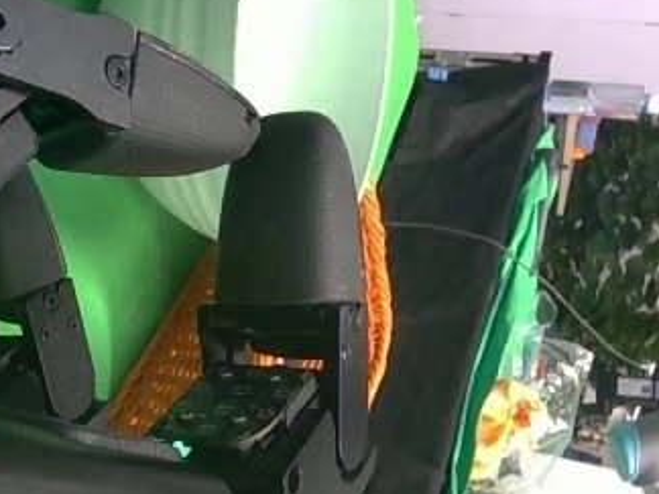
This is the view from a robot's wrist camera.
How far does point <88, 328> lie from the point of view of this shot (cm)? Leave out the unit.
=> 36.2
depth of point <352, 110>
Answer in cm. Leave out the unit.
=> 45.9
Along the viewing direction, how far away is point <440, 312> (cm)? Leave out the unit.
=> 109.4
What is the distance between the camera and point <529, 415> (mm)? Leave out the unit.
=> 1048
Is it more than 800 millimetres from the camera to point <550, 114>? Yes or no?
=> yes
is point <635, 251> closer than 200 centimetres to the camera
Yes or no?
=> no
